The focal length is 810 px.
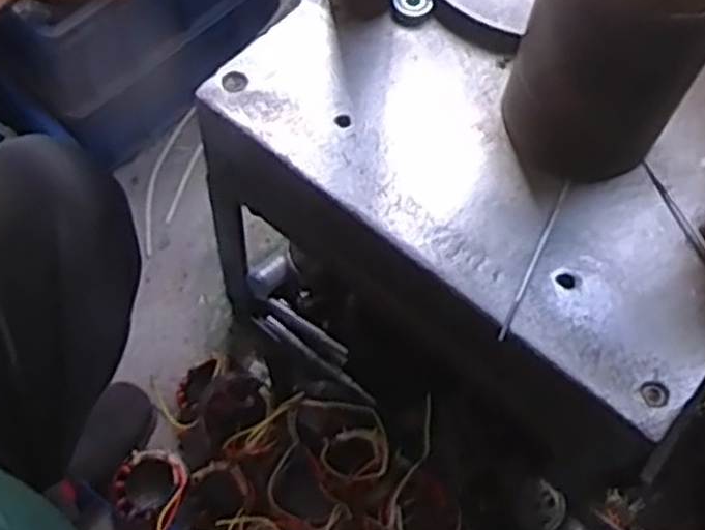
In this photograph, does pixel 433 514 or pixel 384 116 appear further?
pixel 433 514

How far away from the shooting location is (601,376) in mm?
592

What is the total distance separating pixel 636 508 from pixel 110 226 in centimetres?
51.6

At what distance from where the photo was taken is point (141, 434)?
0.962 m

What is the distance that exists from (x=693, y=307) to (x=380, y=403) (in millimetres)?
422

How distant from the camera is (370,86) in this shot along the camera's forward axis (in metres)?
0.705

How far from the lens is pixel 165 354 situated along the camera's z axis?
1057 mm

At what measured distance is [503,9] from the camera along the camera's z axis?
72.9cm

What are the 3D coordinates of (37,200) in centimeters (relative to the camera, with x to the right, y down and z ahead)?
(-22.6, -4.6, 57.9)

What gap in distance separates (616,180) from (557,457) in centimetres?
24.8

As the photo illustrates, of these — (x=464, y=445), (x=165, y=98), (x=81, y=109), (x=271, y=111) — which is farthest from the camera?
(x=165, y=98)

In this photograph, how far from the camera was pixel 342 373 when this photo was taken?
0.976m

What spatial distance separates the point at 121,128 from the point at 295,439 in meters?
0.530

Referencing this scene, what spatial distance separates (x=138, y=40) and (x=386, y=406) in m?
0.547

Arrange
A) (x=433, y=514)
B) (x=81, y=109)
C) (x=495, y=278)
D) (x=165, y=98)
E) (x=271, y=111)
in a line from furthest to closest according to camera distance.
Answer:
1. (x=165, y=98)
2. (x=81, y=109)
3. (x=433, y=514)
4. (x=271, y=111)
5. (x=495, y=278)

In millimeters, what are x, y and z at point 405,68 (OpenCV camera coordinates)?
(47, -173, 717)

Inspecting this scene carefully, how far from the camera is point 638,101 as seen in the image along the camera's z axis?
59.4cm

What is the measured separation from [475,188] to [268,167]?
0.593 ft

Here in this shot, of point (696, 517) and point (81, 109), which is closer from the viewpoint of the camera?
point (696, 517)

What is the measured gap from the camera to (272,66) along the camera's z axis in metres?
0.712

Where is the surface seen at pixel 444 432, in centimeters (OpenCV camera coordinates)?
(9.9, 18.0, 87.4)

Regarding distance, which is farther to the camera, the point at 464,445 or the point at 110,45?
the point at 110,45

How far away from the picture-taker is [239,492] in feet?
2.954
